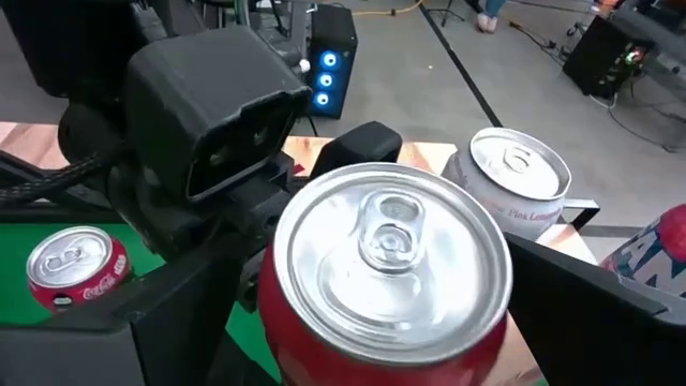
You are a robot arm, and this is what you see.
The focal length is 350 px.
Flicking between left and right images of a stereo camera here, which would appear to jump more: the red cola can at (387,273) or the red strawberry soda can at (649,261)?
The red cola can
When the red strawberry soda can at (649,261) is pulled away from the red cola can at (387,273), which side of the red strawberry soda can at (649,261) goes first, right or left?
Right
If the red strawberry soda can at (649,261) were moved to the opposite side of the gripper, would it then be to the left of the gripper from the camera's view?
Yes
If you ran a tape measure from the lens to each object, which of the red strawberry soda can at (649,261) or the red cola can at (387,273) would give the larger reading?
The red strawberry soda can
